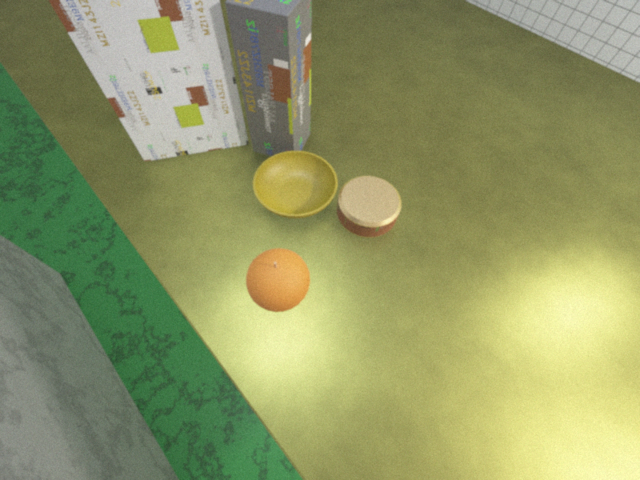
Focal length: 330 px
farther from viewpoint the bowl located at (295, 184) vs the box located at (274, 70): the bowl
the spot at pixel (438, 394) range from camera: 353mm
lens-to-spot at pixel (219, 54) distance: 401mm
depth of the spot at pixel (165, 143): 487mm
